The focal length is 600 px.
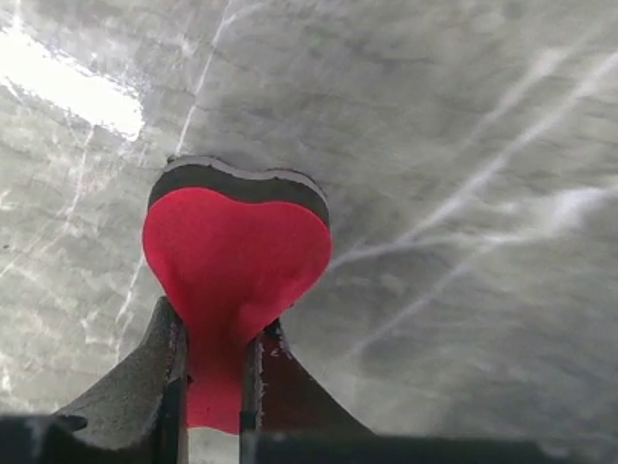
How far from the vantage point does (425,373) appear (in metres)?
0.201

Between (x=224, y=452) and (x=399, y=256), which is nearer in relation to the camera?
(x=399, y=256)

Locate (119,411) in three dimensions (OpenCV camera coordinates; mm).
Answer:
(-26, 25, 79)

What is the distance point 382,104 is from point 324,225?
5.5 centimetres

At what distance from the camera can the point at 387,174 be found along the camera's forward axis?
6.65 inches

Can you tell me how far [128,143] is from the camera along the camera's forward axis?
15.6cm

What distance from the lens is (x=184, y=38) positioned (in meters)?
0.146

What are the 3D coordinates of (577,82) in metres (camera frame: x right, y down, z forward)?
(0.071, -0.039, 0.165)

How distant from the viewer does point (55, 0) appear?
0.139m

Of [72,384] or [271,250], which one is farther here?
[72,384]

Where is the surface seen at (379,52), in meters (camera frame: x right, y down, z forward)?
(0.018, -0.046, 0.155)

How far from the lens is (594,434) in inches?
8.78

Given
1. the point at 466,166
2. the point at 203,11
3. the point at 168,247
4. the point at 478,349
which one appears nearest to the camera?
the point at 168,247

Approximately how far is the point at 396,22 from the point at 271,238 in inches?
2.79

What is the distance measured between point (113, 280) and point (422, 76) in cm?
10.4

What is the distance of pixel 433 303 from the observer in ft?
0.622

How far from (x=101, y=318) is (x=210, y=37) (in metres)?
0.090

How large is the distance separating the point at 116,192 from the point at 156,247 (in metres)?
0.054

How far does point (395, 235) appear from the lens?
0.177 meters

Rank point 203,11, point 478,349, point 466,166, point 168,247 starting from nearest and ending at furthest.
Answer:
1. point 168,247
2. point 203,11
3. point 466,166
4. point 478,349

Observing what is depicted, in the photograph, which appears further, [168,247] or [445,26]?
[445,26]

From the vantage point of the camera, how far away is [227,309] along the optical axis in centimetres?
11.9

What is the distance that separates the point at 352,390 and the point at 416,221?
63mm
